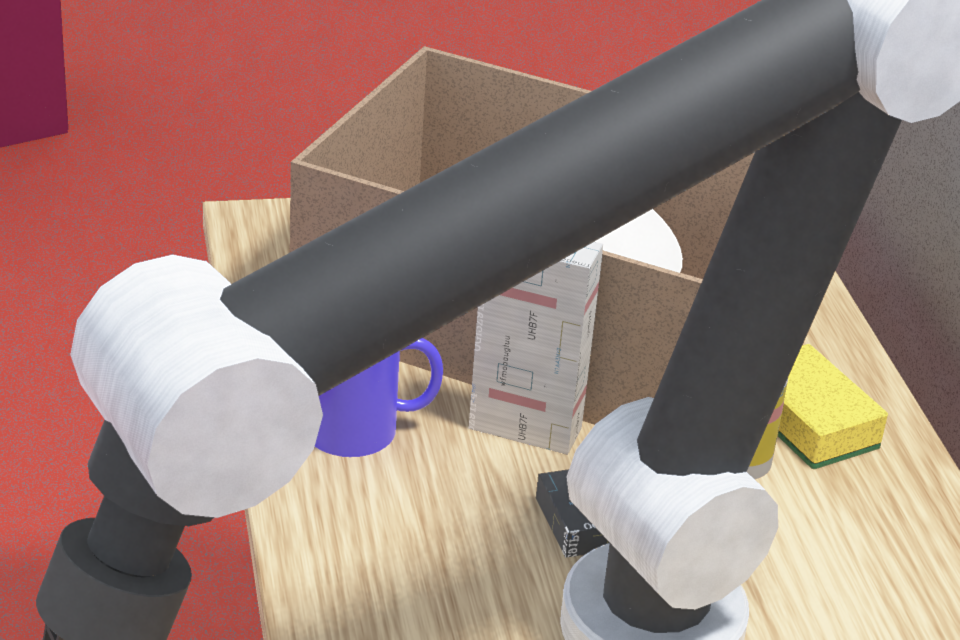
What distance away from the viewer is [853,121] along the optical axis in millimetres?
1229

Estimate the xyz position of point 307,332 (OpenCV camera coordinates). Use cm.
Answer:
(-9.7, 0.7, 109.0)

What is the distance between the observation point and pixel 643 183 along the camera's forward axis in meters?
1.15

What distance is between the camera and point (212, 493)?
3.557ft

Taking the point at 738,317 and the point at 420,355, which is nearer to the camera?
the point at 738,317

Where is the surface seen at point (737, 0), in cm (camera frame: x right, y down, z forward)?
(54.6, -67.8, 413.2)

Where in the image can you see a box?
(537, 355)

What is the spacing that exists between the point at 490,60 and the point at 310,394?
2.80 m

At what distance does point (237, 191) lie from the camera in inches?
131.87

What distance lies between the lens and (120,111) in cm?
355.7

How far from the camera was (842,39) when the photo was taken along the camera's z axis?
1.19 metres

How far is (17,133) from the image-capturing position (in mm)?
3419

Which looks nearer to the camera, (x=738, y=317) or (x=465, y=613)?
(x=738, y=317)

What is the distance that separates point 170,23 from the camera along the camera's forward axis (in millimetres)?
3867

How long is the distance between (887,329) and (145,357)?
1.06 m

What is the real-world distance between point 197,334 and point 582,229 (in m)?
0.24

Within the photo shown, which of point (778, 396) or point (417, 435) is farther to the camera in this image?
point (417, 435)

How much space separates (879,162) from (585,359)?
1.341 feet
